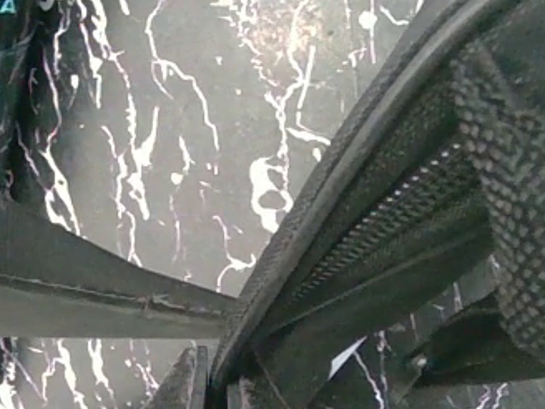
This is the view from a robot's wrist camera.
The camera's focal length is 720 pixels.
Question: Is the distance from the camera to the point at (442,29) greater than the distance to the point at (364,280)? (Y/N)
Answer: N

Question: dist the point at (294,62) to the point at (125,4), in metres? Just the number.
Answer: 0.110

Question: Please tell me whether the point at (125,4) or the point at (253,343) is farther from the camera.
Answer: point at (125,4)

Question: distance from camera to the point at (294,62), in metres? Just the number.
Answer: 0.337

Question: please estimate depth for the point at (87,162)
[metres] Just the number.
Answer: 0.431

